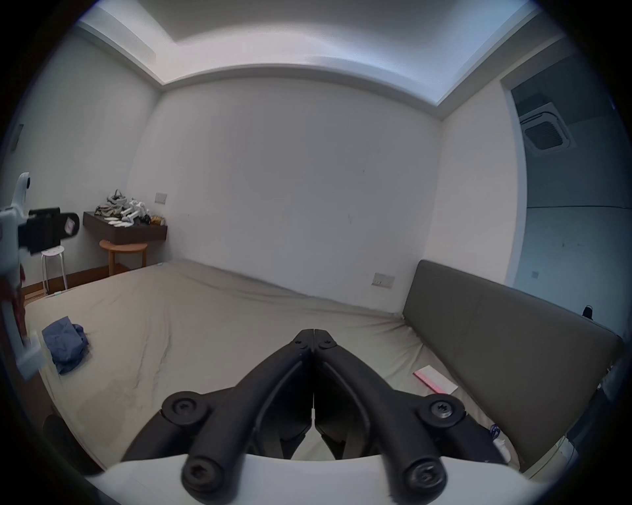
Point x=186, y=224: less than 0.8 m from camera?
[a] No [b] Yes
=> a
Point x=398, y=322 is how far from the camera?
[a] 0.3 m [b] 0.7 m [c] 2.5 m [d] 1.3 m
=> d
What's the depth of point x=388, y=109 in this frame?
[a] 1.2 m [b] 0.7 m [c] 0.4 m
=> a
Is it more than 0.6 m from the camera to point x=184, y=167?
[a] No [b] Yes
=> b
